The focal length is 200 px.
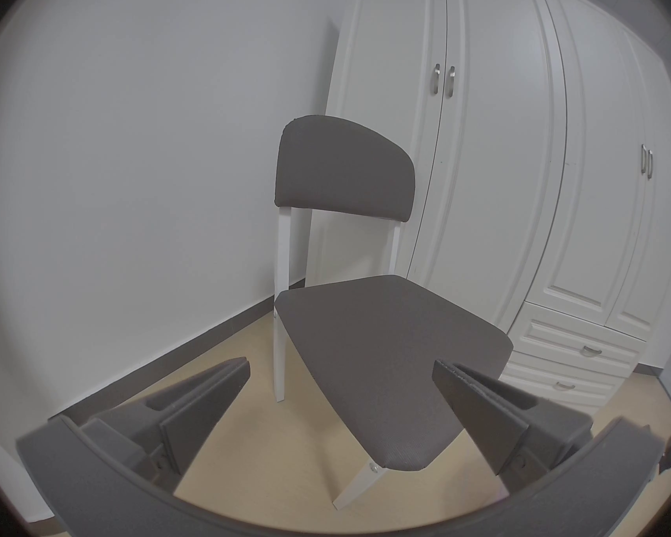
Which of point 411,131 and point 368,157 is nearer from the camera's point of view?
point 368,157

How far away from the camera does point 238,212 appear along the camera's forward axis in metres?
0.702

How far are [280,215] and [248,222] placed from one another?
449 millimetres

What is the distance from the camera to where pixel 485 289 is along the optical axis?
1.807 feet

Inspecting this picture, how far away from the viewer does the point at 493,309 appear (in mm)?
552

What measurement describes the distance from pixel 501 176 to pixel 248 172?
0.841 m

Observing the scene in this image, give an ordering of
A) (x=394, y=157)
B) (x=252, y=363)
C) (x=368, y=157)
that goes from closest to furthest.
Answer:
(x=368, y=157), (x=394, y=157), (x=252, y=363)

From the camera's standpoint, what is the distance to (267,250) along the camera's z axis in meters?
0.905

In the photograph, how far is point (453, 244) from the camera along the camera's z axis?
1.860 feet

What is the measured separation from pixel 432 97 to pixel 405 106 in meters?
0.090

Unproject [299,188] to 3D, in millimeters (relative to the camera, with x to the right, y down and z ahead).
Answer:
(-67, -147, 358)

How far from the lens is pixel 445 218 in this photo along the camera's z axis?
557 mm

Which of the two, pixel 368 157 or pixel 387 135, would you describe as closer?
pixel 368 157

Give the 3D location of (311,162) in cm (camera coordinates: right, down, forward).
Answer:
(-4.5, -19.9, 35.5)

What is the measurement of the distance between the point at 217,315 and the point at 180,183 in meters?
0.508

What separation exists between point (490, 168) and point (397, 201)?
0.304 metres

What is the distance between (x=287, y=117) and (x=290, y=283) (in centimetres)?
82.6

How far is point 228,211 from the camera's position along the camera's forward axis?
26.02 inches

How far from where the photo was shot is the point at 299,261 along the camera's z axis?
1.103m

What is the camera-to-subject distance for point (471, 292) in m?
0.575

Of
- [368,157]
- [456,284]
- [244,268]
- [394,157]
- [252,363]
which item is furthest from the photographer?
[244,268]

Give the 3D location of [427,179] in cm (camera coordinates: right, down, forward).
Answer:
(27.7, -26.7, 54.9)

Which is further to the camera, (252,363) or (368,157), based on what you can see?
(252,363)
